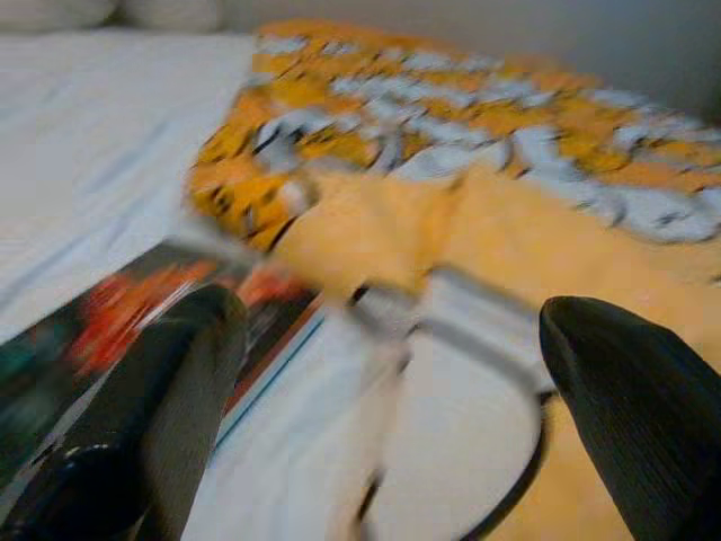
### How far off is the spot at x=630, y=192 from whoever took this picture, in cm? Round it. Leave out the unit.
49

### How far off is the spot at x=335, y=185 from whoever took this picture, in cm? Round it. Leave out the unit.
35

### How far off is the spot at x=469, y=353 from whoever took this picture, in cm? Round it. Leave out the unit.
24

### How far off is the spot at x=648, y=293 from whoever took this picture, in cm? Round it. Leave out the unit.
24

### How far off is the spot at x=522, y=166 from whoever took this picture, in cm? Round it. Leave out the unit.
52

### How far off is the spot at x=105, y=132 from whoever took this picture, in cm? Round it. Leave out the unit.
50

